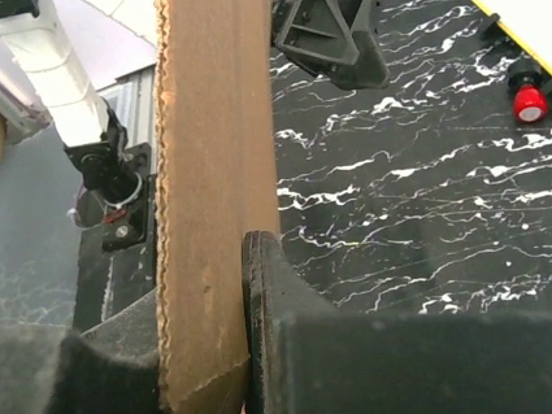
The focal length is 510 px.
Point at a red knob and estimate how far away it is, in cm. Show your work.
Position in the image: (529, 104)
Opposite edges: (521, 88), (536, 119)
Apparent span = sqrt((536 - 521)**2 + (119 - 88)**2) = 34 px
True span ~ 4.2 cm
Distance = focal length * true span / apparent span = 510 * 4.2 / 34 = 63.0 cm
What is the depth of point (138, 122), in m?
0.905
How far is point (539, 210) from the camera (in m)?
0.550
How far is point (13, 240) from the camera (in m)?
0.828
